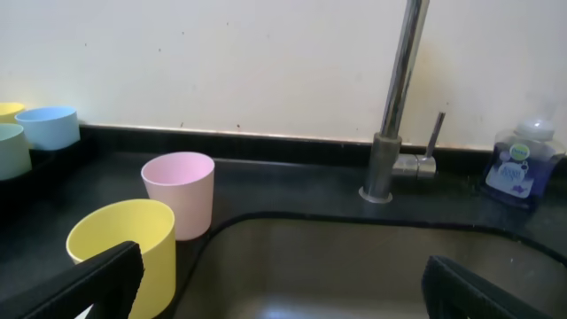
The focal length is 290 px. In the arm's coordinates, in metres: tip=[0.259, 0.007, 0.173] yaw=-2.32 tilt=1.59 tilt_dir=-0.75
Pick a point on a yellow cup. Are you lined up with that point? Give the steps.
Yellow cup: pixel (136, 220)
Going straight down, the gripper lands: below the image
Gap right in the image ~ -0.135 m
Gap up in the image ~ 0.138 m
Image right, in the arm's axes = (cos(yaw), sin(yaw)) = (cos(-2.32), sin(-2.32)) = (-0.681, -0.732)
Image up, in the arm's axes = (-sin(yaw), cos(yaw)) = (0.732, -0.681)
Move = gap right * image right + gap up * image up = -0.135 * (-0.681, -0.732) + 0.138 * (0.732, -0.681) = (0.193, 0.005) m
Goal = tip + move = (0.259, 0.007) + (0.193, 0.005) = (0.452, 0.012) m
Length of the move = sqrt(0.193**2 + 0.005**2) = 0.193 m
Lined up (within 0.02 m)? 0.193 >= 0.02, so no
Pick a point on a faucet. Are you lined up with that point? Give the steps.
Faucet: pixel (391, 163)
Going straight down, the gripper lands: below the image
Gap right in the image ~ 0.143 m
Gap up in the image ~ 0.282 m
Image right, in the arm's axes = (cos(yaw), sin(yaw)) = (cos(-2.32), sin(-2.32)) = (-0.681, -0.732)
Image up, in the arm's axes = (-sin(yaw), cos(yaw)) = (0.732, -0.681)
Move = gap right * image right + gap up * image up = 0.143 * (-0.681, -0.732) + 0.282 * (0.732, -0.681) = (0.109, -0.297) m
Goal = tip + move = (0.259, 0.007) + (0.109, -0.297) = (0.368, -0.290) m
Length of the move = sqrt(0.109**2 + (-0.297)**2) = 0.316 m
Lined up (within 0.02 m)? 0.316 >= 0.02, so no
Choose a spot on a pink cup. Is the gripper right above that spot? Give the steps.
Pink cup: pixel (178, 174)
Going straight down, the gripper lands: below the image
Gap right in the image ~ -0.125 m
Gap up in the image ~ 0.222 m
Image right, in the arm's axes = (cos(yaw), sin(yaw)) = (cos(-2.32), sin(-2.32)) = (-0.681, -0.732)
Image up, in the arm's axes = (-sin(yaw), cos(yaw)) = (0.732, -0.681)
Move = gap right * image right + gap up * image up = -0.125 * (-0.681, -0.732) + 0.222 * (0.732, -0.681) = (0.248, -0.060) m
Goal = tip + move = (0.259, 0.007) + (0.248, -0.060) = (0.507, -0.053) m
Length of the move = sqrt(0.248**2 + (-0.060)**2) = 0.255 m
Lined up (within 0.02 m)? 0.255 >= 0.02, so no
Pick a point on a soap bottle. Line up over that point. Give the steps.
Soap bottle: pixel (528, 153)
Going straight down, the gripper lands: below the image
Gap right in the image ~ 0.330 m
Gap up in the image ~ 0.289 m
Image right, in the arm's axes = (cos(yaw), sin(yaw)) = (cos(-2.32), sin(-2.32)) = (-0.681, -0.732)
Image up, in the arm's axes = (-sin(yaw), cos(yaw)) = (0.732, -0.681)
Move = gap right * image right + gap up * image up = 0.330 * (-0.681, -0.732) + 0.289 * (0.732, -0.681) = (-0.013, -0.438) m
Goal = tip + move = (0.259, 0.007) + (-0.013, -0.438) = (0.246, -0.431) m
Length of the move = sqrt((-0.013)**2 + (-0.438)**2) = 0.438 m
Lined up before the move (within 0.02 m)? 0.438 >= 0.02, so no
